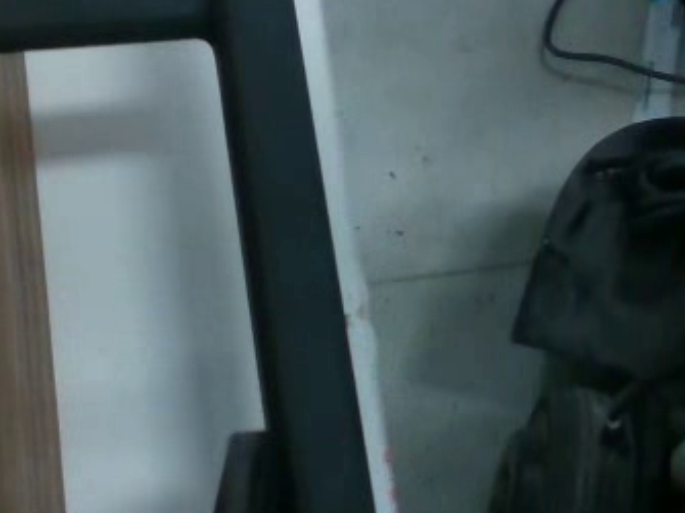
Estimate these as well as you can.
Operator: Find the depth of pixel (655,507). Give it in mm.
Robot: About 682 millimeters
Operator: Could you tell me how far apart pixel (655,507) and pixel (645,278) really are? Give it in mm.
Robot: About 140 millimeters
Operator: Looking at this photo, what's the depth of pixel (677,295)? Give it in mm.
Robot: About 735 millimeters
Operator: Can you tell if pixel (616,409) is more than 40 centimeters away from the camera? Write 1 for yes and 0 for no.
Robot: 1
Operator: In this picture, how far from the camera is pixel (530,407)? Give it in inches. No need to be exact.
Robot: About 34 inches
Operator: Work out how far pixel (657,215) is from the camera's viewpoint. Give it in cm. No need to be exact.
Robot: About 74 centimeters
